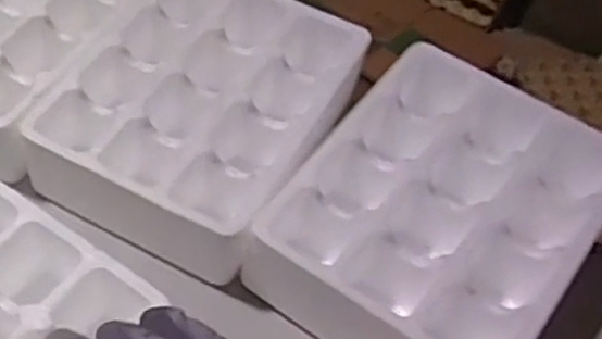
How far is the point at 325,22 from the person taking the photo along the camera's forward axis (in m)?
0.65

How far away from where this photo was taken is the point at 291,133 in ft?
1.90

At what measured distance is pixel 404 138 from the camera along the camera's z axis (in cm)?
60.9

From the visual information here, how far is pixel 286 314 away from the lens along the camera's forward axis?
53.5 cm

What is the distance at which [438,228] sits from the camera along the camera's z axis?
590mm

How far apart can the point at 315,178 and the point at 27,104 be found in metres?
0.22

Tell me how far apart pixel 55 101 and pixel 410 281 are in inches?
11.48

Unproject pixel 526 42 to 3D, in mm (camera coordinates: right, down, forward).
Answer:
(526, -297, 1969)

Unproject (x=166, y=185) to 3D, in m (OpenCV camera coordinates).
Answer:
(-0.096, 0.011, 0.526)

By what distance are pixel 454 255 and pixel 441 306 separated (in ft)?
0.11

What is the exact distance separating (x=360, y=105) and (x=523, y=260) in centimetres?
16.2

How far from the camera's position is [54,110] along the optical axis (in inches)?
21.35

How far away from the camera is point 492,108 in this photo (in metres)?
0.63

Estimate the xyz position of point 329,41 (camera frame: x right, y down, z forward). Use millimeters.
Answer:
(20, -105, 652)

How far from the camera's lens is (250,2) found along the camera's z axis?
0.66 metres

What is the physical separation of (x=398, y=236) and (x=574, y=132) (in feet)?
0.58

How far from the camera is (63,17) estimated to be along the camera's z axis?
61.9 cm
